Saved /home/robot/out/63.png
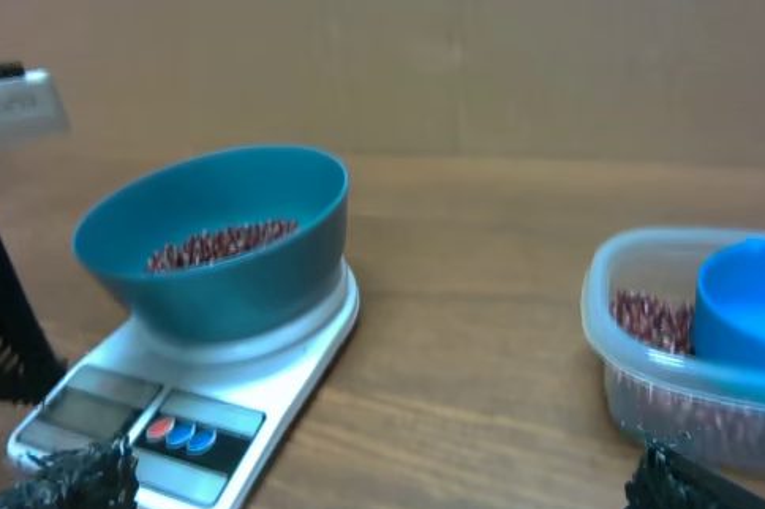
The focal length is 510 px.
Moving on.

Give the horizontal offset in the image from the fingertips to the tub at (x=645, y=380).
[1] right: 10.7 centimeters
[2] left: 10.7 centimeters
[1]
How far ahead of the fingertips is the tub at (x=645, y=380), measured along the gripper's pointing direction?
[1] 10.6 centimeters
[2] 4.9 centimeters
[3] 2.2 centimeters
[1]
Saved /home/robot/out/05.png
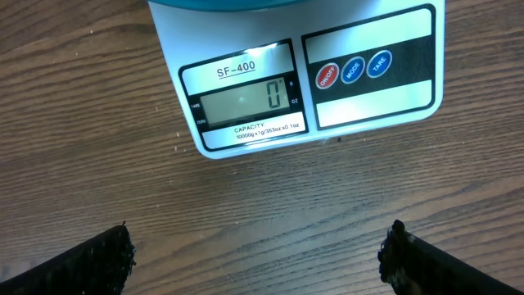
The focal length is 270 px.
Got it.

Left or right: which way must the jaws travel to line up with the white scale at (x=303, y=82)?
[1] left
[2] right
[2]
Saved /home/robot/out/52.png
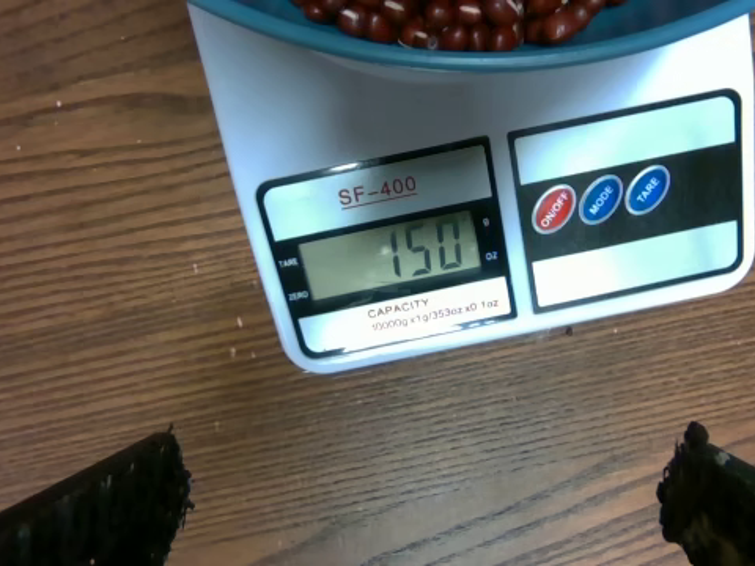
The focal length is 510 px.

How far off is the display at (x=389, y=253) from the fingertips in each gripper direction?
left: 1.4 centimeters, up: 1.3 centimeters, forward: 7.1 centimeters
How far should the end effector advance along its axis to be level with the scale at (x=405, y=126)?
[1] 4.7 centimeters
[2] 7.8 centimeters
[2]
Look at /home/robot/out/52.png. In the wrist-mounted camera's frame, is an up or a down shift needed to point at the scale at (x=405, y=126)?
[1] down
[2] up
[2]
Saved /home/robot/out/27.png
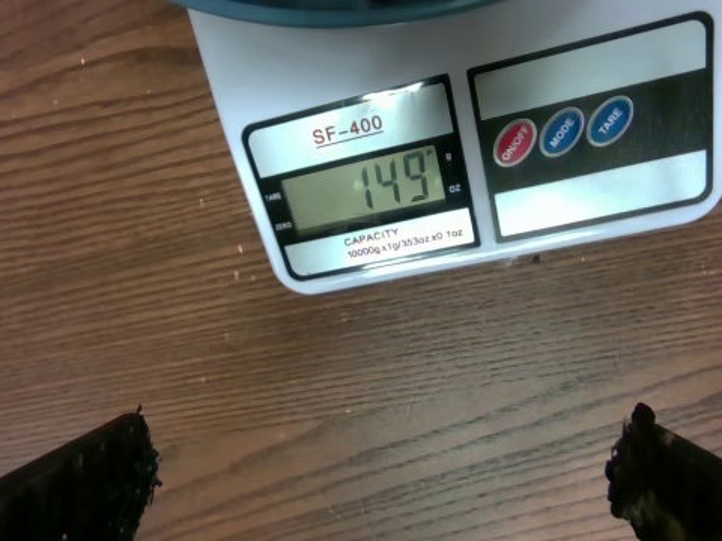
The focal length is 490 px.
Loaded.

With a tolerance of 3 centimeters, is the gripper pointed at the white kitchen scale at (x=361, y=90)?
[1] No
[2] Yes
[1]
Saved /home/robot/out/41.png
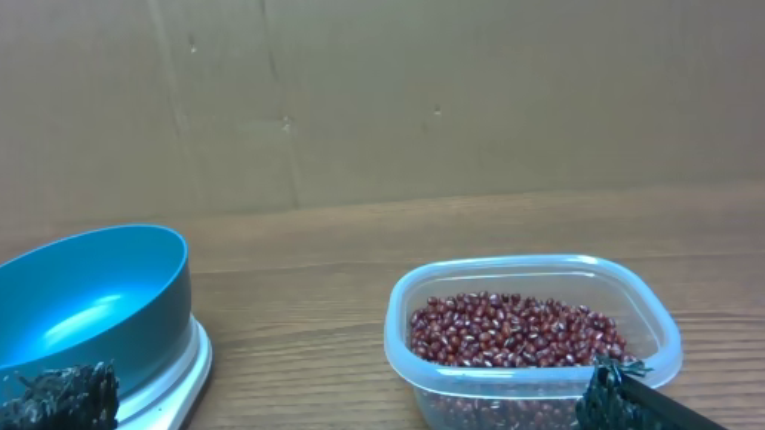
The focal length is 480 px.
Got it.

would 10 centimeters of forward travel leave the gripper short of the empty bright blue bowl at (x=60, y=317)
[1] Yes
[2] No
[1]
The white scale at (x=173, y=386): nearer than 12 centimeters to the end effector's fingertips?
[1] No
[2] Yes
[1]
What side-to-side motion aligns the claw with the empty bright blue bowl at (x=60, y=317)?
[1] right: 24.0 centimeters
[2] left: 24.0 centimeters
[2]
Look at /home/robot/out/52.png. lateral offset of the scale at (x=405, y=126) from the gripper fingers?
left: 0.8 centimeters
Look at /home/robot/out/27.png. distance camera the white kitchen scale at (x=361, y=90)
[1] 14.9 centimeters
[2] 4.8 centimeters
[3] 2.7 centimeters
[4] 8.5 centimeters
[1]
